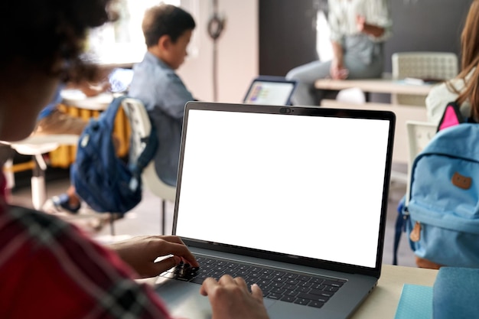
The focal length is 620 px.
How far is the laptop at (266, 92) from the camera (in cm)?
278.1
